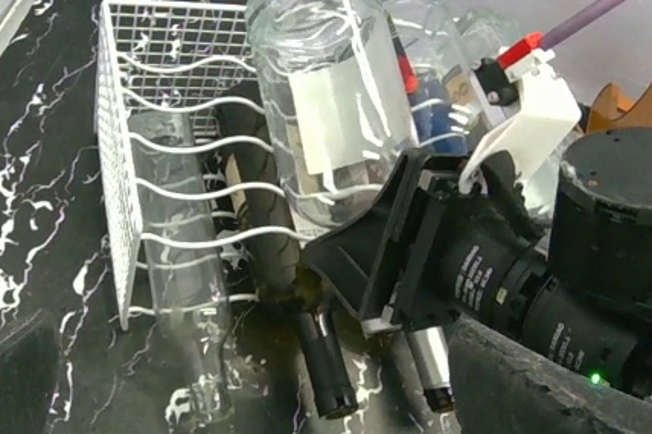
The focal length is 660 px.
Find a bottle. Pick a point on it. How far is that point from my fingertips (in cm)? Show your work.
Where the fingertips would meet: pixel (250, 324), depth ≈ 14.9 cm
Bottle: pixel (319, 37), depth ≈ 42.8 cm
Ahead = object depth - fingertip depth = 42.8 - 14.9 = 27.9 cm
Right of the fingertips ≈ 4.0 cm
Down from the fingertips ≈ -15.3 cm
Distance = √(ahead² + right² + down²) = √(27.9² + 4.0² + (-15.3)²) = 32.1 cm
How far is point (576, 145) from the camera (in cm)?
26.6
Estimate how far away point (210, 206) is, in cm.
57.7
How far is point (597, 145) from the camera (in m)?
0.264
